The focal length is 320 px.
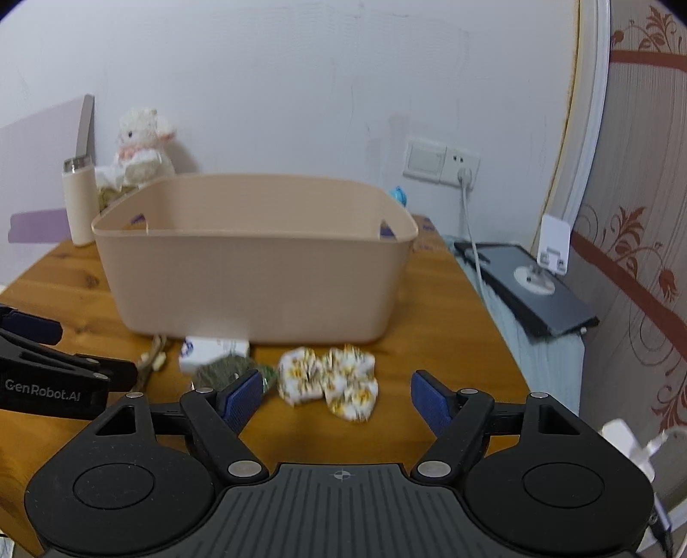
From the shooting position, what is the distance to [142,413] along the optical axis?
72 millimetres

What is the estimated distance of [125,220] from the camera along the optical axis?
10.93 inches

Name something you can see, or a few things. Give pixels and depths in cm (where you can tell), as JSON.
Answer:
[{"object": "plugged cable", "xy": [465, 180]}, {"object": "scrunchie", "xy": [328, 381], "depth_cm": 24.3}, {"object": "box", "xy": [212, 352], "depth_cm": 25.8}]

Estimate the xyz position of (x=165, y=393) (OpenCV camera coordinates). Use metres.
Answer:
(-0.145, 0.076, 0.230)

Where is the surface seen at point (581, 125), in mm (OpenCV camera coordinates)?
(587, -430, 529)

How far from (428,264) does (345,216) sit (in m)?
0.161

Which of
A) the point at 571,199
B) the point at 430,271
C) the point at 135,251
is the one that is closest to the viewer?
the point at 135,251

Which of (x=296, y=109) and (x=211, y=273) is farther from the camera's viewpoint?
(x=296, y=109)

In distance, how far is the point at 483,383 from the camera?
0.936ft

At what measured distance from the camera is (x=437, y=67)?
515mm

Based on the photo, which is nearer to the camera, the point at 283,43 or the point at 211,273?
the point at 211,273

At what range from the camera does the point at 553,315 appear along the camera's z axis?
1.614 feet

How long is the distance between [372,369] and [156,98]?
2.397 ft

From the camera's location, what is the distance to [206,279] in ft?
0.765

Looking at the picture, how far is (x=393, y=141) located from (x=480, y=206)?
26.0 centimetres

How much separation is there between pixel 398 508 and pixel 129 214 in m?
0.363

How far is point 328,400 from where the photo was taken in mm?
237

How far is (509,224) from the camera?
71.6 centimetres
